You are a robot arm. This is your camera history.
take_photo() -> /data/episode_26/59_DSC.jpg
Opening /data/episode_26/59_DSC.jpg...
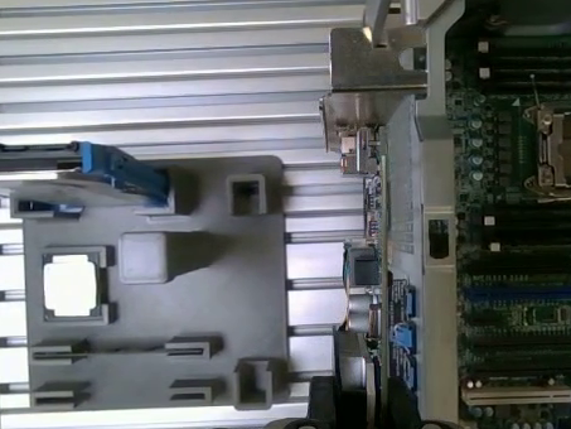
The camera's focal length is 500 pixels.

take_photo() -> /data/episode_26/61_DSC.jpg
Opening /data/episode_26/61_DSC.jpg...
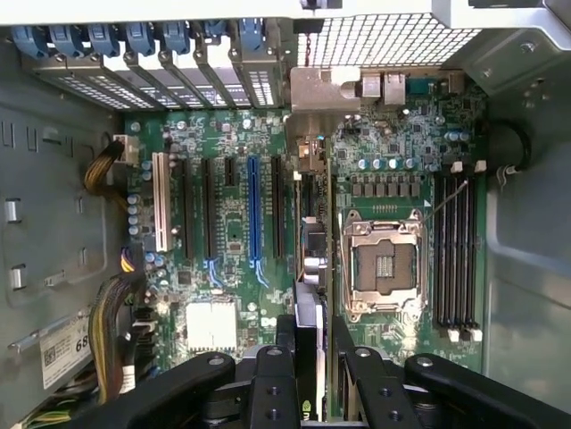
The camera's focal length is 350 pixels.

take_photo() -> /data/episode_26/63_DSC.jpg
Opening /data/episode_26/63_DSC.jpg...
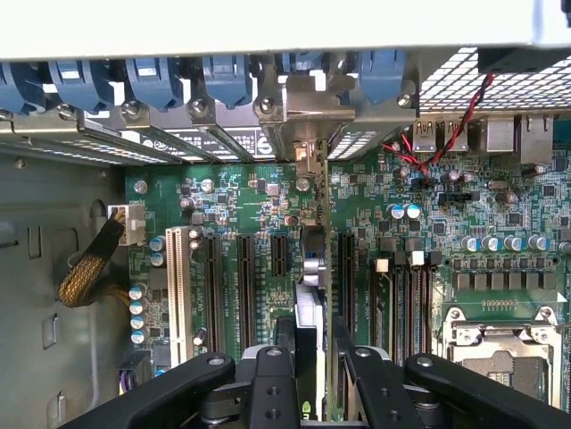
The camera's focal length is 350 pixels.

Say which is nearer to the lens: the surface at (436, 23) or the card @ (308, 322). surface at (436, 23)
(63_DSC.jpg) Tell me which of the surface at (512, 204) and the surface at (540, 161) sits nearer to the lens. surface at (540, 161)
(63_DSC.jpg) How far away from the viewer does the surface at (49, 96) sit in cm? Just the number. 10.4
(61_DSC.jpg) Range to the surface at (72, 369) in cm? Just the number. 25.2
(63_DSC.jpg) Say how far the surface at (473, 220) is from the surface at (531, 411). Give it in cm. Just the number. 15.0
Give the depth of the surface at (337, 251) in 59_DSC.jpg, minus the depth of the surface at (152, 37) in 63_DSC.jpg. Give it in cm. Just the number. 35.4
